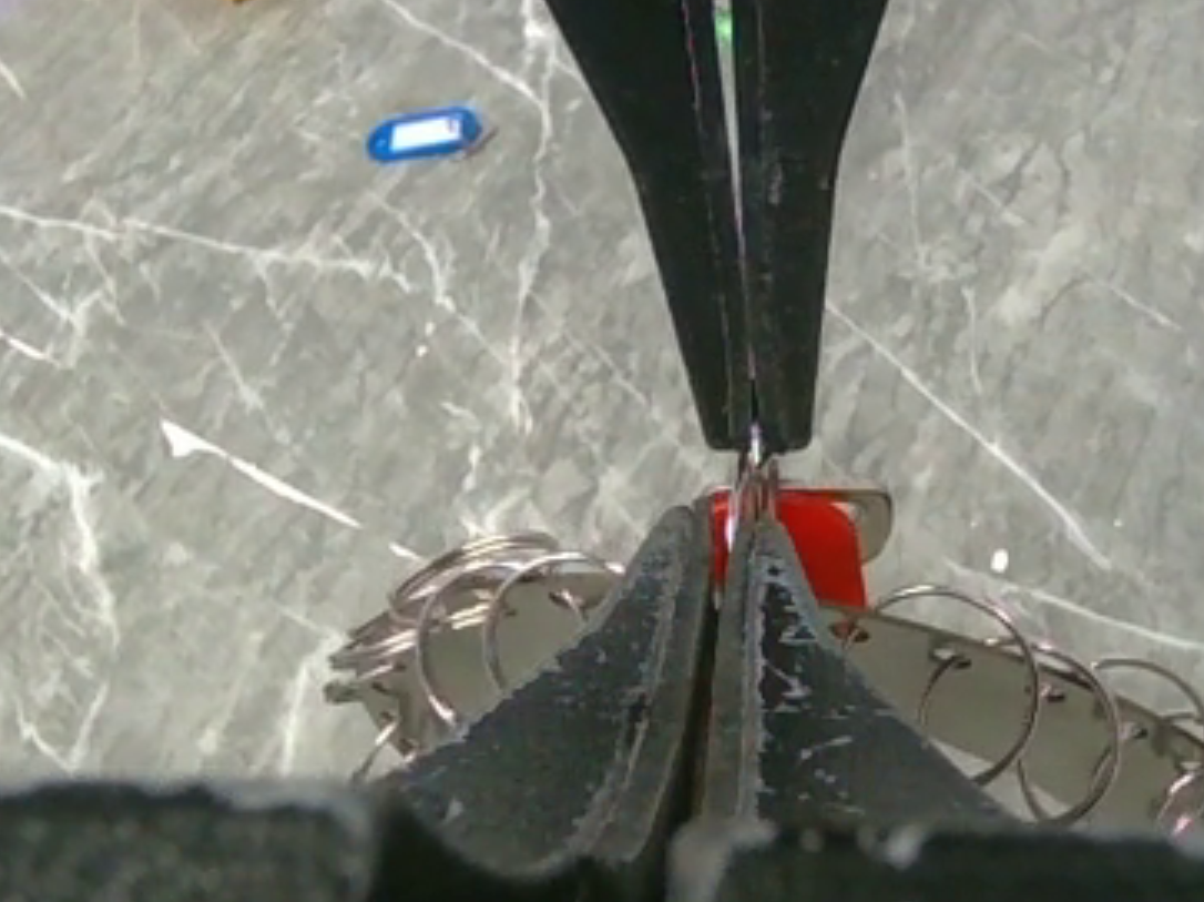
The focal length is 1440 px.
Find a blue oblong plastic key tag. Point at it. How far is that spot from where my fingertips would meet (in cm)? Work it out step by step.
Where the fingertips would meet: pixel (732, 544), depth ~ 14.9 cm
Blue oblong plastic key tag: pixel (417, 134), depth ~ 59.7 cm
Forward = object depth - fingertip depth = 59.7 - 14.9 = 44.8 cm
Right of the fingertips ~ -14.9 cm
Down from the fingertips ~ -11.7 cm
Total distance = sqrt(forward**2 + right**2 + down**2) = sqrt(44.8**2 + (-14.9)**2 + (-11.7)**2) = 48.6 cm
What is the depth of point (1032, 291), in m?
0.502
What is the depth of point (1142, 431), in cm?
46.1
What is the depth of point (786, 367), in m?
0.143
